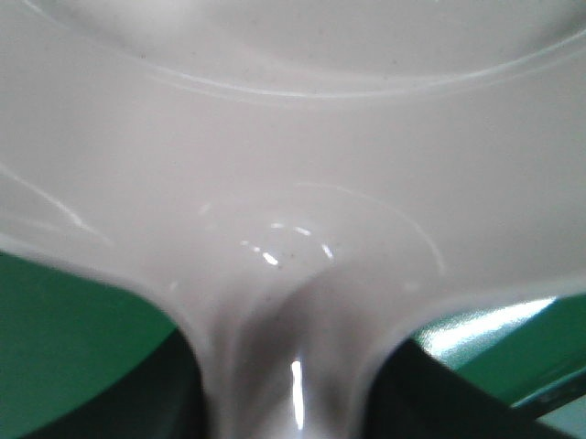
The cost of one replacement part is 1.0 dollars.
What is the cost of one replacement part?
One replacement part costs 1.0 dollars.
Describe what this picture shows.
A blurry close-up of a smooth, shiny, pale grayish-pink form that narrows toward the bottom, in front of a dark green background.
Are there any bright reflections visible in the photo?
Yes, there are bright white reflections in the photo.
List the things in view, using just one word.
Object
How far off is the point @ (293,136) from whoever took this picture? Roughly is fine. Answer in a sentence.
The distance between the lens and the point @ (293,136) is 5 in.
